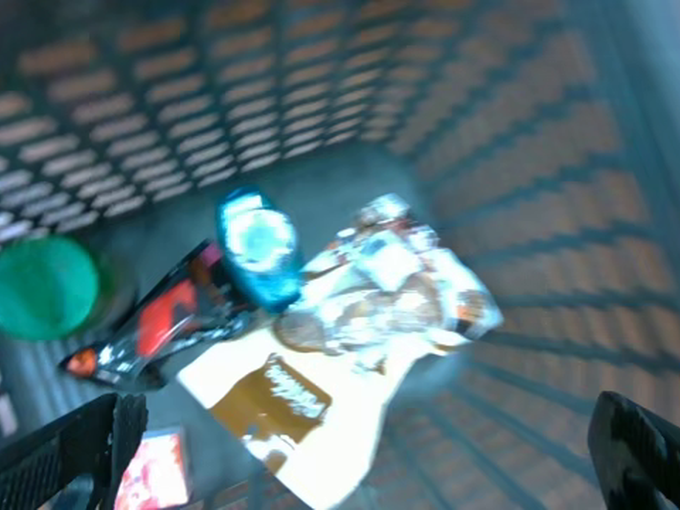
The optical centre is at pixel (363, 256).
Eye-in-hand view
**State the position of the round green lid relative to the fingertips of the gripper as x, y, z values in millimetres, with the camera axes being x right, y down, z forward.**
(-200, -16, 190)

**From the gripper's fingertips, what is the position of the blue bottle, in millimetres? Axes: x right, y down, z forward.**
(-60, -44, 176)

